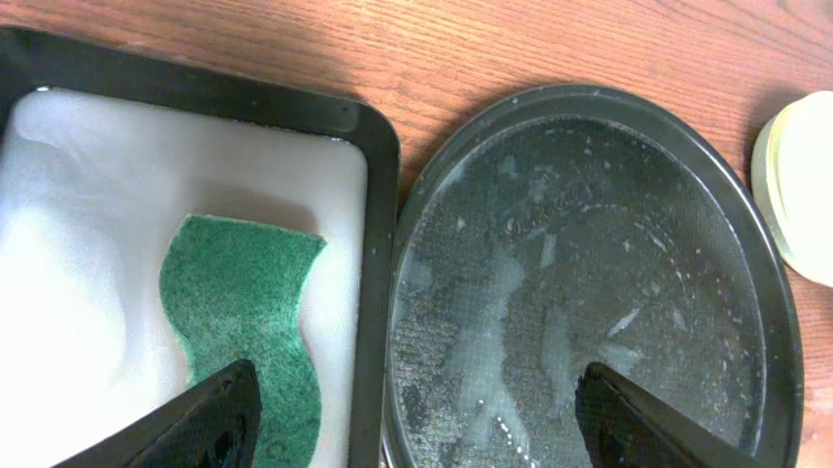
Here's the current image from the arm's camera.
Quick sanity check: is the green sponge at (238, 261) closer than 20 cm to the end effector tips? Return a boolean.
true

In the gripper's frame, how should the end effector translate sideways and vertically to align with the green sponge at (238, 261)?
8.0 cm left, 2.1 cm down

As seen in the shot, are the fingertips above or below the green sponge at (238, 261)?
below

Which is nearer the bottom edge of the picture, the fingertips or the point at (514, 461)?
the point at (514, 461)

